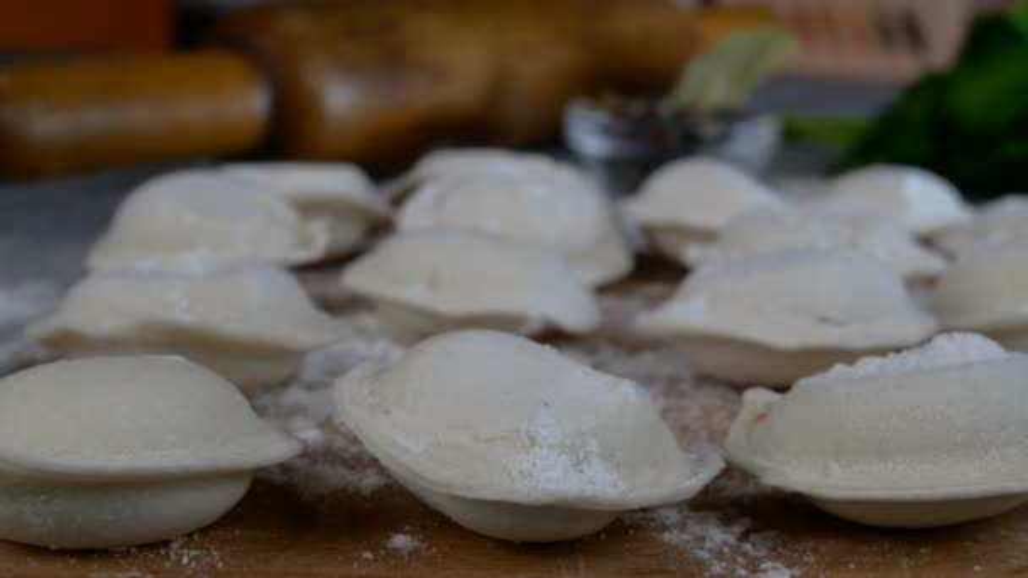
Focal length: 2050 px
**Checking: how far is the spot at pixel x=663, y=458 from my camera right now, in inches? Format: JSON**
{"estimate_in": 13}

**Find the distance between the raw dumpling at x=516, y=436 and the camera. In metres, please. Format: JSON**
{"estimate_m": 0.33}

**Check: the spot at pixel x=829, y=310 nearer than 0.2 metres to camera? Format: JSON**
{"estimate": false}

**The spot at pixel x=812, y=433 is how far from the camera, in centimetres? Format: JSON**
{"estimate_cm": 34}

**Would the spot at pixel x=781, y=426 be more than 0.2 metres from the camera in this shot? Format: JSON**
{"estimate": true}

